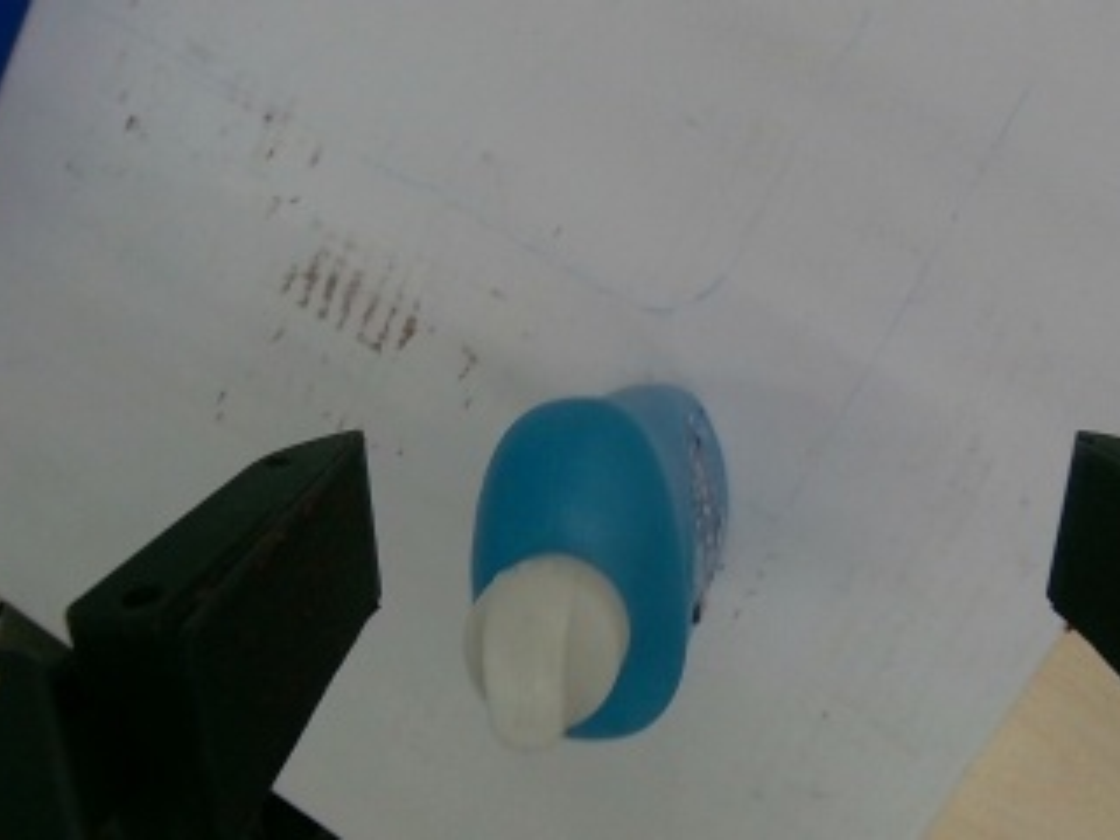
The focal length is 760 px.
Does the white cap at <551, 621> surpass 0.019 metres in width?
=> yes
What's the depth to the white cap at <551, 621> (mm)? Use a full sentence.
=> Looking through the camera, the white cap at <551, 621> is about 147 millimetres away.
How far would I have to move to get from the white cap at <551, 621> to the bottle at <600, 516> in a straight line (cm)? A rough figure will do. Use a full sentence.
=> The direct distance between the white cap at <551, 621> and the bottle at <600, 516> works out to 3 centimetres.
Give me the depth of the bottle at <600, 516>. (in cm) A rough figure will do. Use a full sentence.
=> Measured from the camera, the bottle at <600, 516> is 17 centimetres away.
